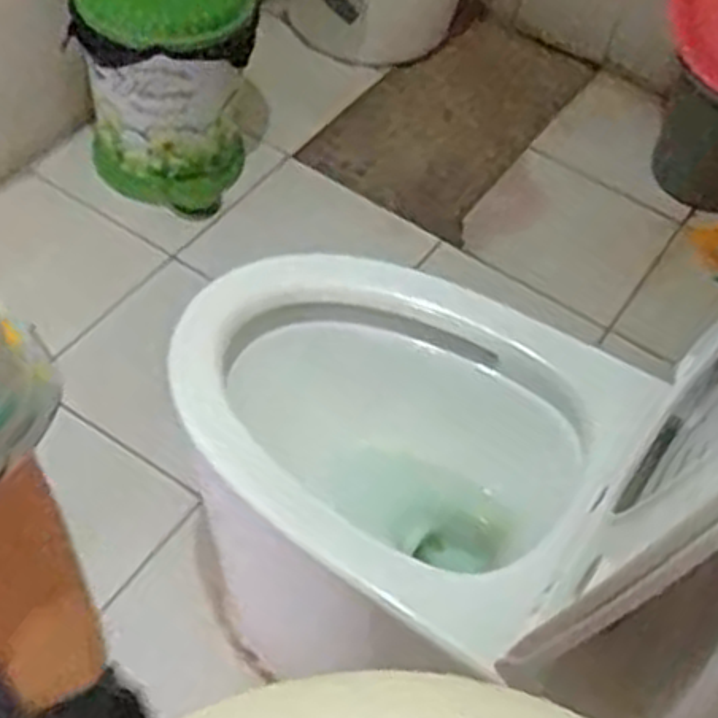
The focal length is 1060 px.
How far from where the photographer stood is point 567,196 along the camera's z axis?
191.2cm

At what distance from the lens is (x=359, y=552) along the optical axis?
2.947 ft

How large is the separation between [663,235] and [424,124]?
464mm

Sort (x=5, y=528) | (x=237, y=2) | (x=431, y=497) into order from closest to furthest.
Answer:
(x=5, y=528) < (x=431, y=497) < (x=237, y=2)

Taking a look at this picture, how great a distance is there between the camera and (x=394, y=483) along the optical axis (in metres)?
1.124

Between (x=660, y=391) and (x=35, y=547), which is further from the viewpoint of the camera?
(x=660, y=391)

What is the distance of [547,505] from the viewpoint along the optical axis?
42.55 inches

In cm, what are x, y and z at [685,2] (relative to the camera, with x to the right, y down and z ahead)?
(57.3, -62.6, 183.8)

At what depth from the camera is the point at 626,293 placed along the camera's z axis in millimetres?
1827

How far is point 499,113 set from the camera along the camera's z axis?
1.923 meters

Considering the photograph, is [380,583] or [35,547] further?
[380,583]

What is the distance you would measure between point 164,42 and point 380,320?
59.5 cm

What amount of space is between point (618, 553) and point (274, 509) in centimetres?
31.1

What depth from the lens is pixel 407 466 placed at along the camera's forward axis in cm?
112.4

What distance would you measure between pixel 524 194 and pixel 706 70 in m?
0.383

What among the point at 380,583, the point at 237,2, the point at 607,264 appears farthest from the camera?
the point at 607,264

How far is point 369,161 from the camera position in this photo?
71.00 inches

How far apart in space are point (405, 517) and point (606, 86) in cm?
134.0

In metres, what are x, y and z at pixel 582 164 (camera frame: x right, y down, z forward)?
(0.412, -0.359, 1.944)

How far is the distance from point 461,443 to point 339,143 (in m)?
0.851

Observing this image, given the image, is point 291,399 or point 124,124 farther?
point 124,124

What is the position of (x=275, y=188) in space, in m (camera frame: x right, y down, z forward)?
(-0.135, -0.278, 1.731)

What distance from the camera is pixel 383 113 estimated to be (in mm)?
1894
